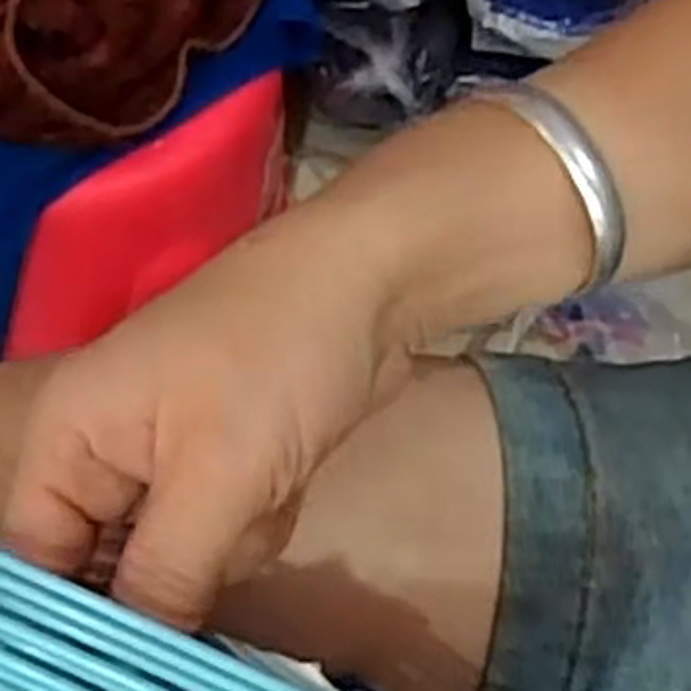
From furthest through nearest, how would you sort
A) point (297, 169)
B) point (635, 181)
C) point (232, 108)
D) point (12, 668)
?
point (297, 169), point (232, 108), point (635, 181), point (12, 668)

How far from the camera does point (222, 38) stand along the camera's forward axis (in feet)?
2.149

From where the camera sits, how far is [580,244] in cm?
31.8

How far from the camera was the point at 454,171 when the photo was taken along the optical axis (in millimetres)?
293

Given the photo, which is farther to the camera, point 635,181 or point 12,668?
point 635,181

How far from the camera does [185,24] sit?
625 millimetres

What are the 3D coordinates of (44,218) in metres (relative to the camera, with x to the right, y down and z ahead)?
(-0.148, -0.062, 0.616)

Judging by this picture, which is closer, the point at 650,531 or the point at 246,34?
the point at 650,531

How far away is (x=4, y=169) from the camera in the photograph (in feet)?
1.951

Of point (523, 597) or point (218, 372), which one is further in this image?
point (523, 597)

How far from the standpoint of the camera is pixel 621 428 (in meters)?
0.382

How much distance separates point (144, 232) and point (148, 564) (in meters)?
0.397

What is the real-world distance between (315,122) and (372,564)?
24.94 inches

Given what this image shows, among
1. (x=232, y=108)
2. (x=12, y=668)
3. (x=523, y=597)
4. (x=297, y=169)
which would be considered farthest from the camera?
(x=297, y=169)

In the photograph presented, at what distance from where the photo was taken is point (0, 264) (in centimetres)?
62.0

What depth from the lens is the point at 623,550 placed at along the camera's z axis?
36.8cm

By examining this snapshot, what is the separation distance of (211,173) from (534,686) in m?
0.373

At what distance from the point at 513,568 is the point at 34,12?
36.9 centimetres

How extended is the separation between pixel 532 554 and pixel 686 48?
14.0 cm

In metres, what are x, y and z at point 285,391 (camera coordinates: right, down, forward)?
(-0.013, 0.010, 0.275)

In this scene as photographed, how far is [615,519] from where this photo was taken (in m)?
0.368

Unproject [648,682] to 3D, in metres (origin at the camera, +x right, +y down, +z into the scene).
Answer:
(0.084, 0.094, 0.371)
